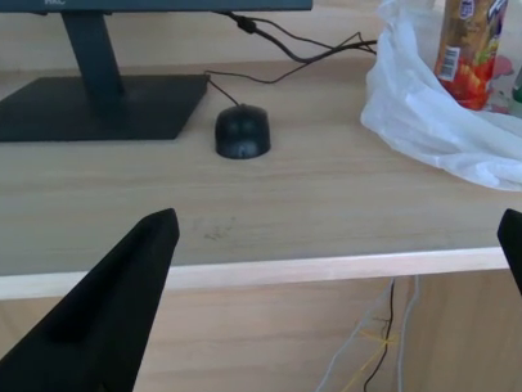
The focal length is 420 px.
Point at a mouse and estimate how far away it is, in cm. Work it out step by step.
Pixel: (241, 129)
Edge pixels: (215, 131), (269, 131)
Span in pixels = 269 - 215 = 54 px
Actual span ≈ 4.8 cm
Distance = focal length * actual span / span in pixels = 420 * 4.8 / 54 = 37.3 cm
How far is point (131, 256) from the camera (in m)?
0.101
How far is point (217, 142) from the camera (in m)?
0.374
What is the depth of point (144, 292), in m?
0.103
